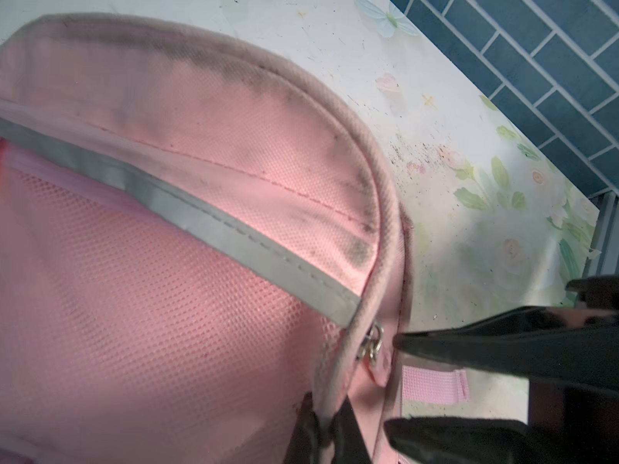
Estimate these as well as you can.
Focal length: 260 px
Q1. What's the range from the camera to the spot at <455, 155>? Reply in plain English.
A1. Looking through the camera, the spot at <455, 155> is about 363 millimeters away.

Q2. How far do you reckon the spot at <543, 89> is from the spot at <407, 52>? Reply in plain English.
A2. The spot at <543, 89> and the spot at <407, 52> are 238 millimeters apart.

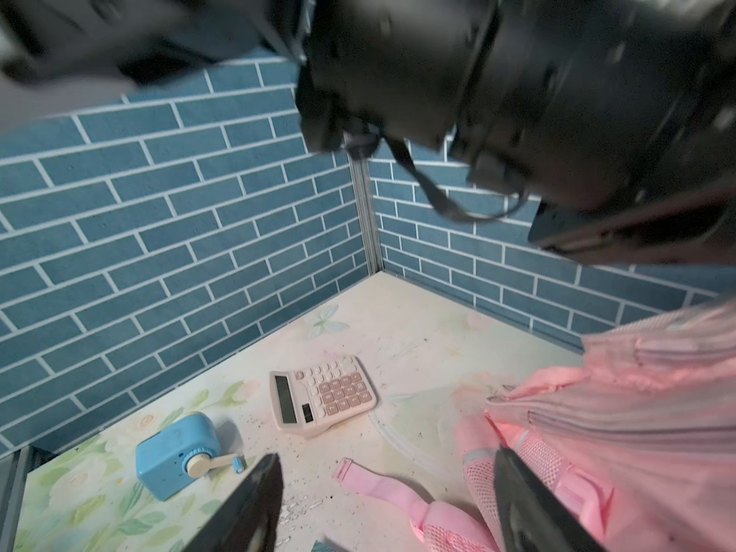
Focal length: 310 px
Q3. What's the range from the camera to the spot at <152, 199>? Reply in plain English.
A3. Looking through the camera, the spot at <152, 199> is about 549 millimeters away.

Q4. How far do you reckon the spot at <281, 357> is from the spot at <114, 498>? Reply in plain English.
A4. The spot at <281, 357> and the spot at <114, 498> are 283 millimeters apart.

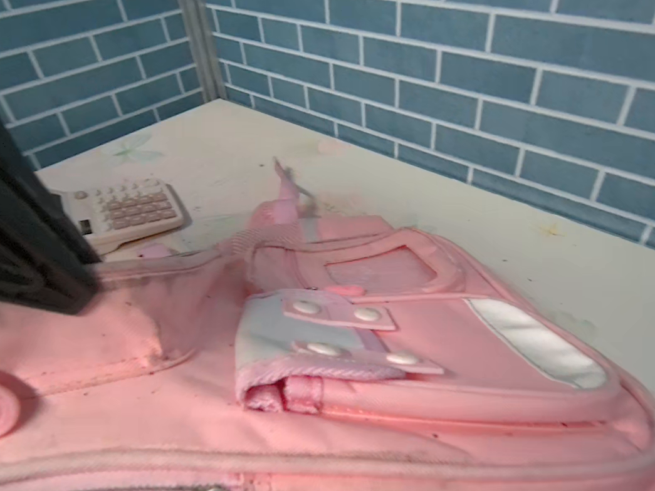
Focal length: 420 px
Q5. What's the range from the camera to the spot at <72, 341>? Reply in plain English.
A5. Looking through the camera, the spot at <72, 341> is about 139 millimeters away.

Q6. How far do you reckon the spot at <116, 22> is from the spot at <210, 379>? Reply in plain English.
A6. The spot at <116, 22> and the spot at <210, 379> are 788 millimeters apart.

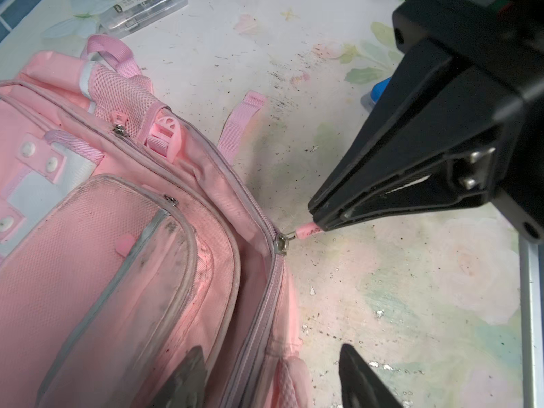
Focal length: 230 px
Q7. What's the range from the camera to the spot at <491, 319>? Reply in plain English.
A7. Looking through the camera, the spot at <491, 319> is about 201 millimeters away.

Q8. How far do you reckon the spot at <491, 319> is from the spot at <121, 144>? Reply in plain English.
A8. The spot at <491, 319> and the spot at <121, 144> are 364 millimeters apart.

